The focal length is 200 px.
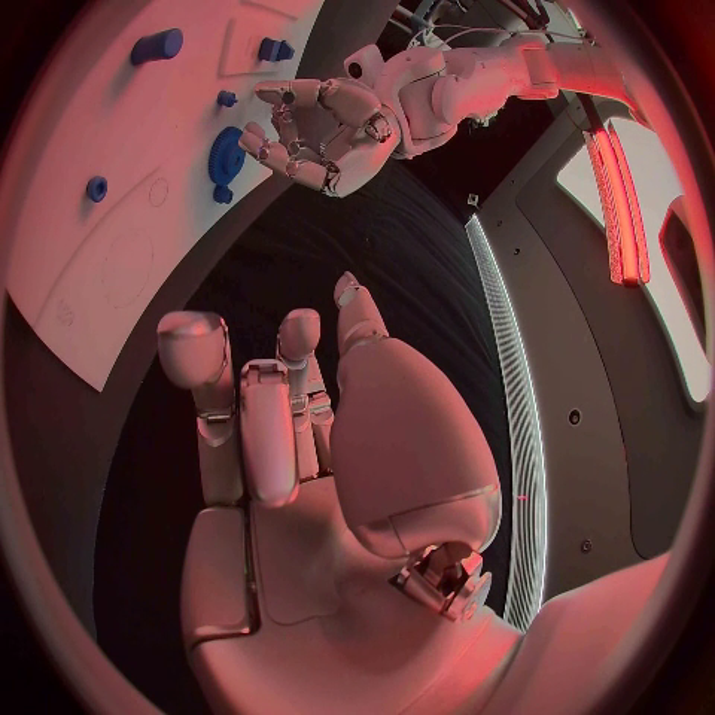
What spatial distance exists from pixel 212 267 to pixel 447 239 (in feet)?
7.680

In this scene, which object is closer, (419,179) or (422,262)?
(422,262)

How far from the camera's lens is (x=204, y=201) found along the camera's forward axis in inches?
7.16

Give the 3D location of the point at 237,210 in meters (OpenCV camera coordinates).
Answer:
(-0.200, -0.204, 0.281)

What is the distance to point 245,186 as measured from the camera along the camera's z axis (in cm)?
25.4

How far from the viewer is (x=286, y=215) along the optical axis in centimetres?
83.9

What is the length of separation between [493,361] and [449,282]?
720mm

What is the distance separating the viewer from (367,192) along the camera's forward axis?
4.419 ft

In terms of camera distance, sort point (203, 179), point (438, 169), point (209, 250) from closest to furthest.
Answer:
point (203, 179) → point (209, 250) → point (438, 169)

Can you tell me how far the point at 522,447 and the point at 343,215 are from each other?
6.185 feet

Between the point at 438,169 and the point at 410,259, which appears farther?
the point at 438,169

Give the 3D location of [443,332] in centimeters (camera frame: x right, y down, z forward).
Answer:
(58.1, -12.3, 120.8)

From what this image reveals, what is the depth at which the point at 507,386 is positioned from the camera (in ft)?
4.961

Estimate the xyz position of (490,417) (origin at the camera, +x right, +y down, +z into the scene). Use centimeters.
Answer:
(100.4, 35.5, 122.8)

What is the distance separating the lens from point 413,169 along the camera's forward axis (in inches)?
90.92

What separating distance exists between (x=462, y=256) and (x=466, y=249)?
42.1 centimetres

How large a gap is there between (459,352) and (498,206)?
2400 mm

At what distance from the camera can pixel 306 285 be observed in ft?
2.511

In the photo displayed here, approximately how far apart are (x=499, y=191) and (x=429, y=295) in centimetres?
257.2

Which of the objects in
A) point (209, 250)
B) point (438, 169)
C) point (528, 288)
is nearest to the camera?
point (209, 250)

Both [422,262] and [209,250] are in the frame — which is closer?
[209,250]

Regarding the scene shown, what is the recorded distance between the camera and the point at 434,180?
2.385m

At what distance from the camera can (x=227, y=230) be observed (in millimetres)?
279
